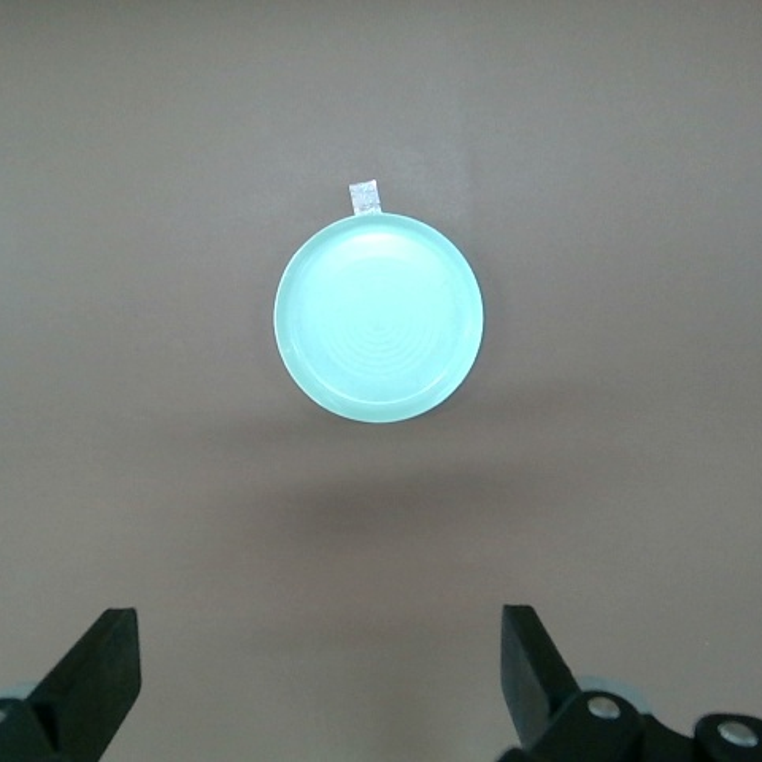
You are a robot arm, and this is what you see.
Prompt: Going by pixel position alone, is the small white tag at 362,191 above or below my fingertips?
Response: above

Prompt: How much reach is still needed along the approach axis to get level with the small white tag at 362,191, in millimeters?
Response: 391

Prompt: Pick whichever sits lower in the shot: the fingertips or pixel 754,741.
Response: pixel 754,741

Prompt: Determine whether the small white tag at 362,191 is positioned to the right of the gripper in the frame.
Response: yes

